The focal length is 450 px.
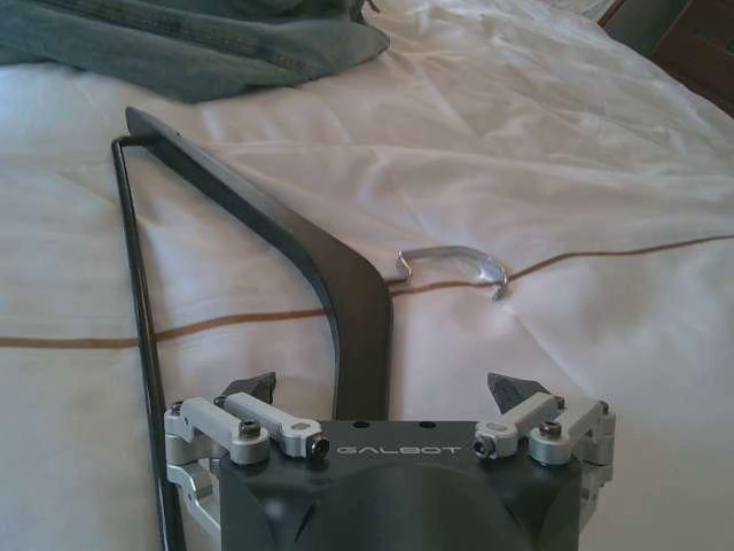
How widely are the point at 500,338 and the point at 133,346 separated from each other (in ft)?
0.675

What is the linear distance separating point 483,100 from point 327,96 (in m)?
0.280

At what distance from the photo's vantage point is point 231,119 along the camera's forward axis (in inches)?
16.56

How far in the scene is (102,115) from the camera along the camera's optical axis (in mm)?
362

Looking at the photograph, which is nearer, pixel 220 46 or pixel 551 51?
pixel 220 46

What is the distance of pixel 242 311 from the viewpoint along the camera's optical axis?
9.67 inches

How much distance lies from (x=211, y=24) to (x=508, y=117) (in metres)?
0.421

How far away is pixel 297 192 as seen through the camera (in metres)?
0.338

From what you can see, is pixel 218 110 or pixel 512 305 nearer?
pixel 512 305

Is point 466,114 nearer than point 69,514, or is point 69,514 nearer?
point 69,514

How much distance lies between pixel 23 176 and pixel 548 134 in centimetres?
63.4

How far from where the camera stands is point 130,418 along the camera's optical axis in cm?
19.9

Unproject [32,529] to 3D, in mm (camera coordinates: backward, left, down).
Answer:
(-145, 107, 82)

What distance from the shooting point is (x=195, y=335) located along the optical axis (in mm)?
232

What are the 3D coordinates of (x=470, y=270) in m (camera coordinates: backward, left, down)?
(-0.315, -0.076, -0.005)

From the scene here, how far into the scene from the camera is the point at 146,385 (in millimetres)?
210

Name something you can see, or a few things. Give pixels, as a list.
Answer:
- clothes hanger (334, 264)

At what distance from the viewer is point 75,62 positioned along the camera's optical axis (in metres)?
0.400
